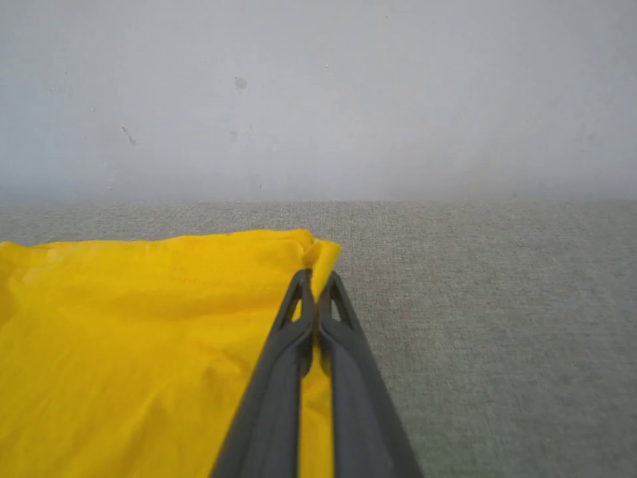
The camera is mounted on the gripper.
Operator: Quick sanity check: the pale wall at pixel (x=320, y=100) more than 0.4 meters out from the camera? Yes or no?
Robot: No.
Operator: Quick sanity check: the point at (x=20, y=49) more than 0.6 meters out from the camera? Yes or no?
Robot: No.
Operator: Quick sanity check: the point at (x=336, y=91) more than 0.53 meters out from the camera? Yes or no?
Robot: No.
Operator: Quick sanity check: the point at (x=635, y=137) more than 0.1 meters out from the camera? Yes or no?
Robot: Yes.
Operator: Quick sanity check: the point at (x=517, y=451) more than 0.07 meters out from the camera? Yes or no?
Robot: Yes.
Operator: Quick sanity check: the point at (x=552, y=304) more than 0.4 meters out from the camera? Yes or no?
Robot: No.
